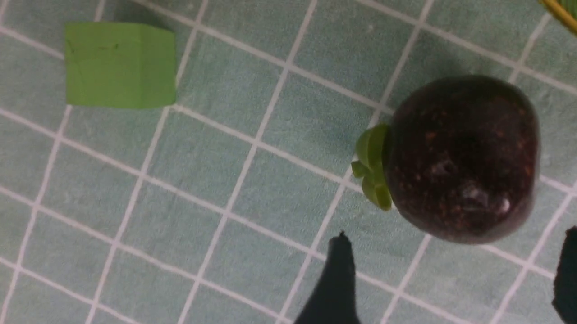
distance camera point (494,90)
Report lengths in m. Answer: 0.146 m
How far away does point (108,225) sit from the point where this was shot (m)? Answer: 0.224 m
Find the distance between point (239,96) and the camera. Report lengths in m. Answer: 0.206 m
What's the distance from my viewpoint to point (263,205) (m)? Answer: 0.213 m
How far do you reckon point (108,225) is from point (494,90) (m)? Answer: 0.199 m
